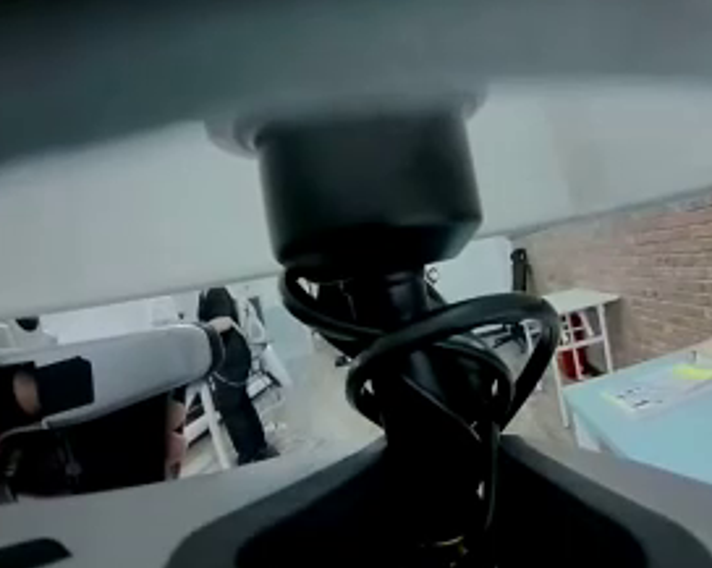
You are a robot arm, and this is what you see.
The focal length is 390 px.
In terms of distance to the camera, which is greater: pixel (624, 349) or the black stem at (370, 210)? Pixel (624, 349).
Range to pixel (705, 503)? 0.052 m.
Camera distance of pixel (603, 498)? 0.064 m.
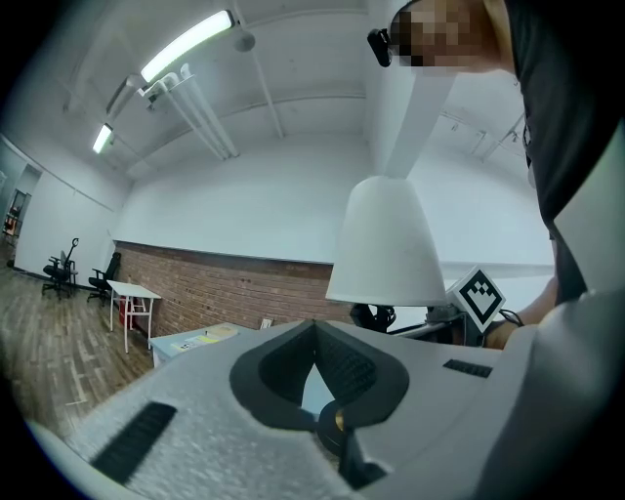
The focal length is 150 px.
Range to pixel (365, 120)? 1.368 m.
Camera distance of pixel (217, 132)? 1.364 m.
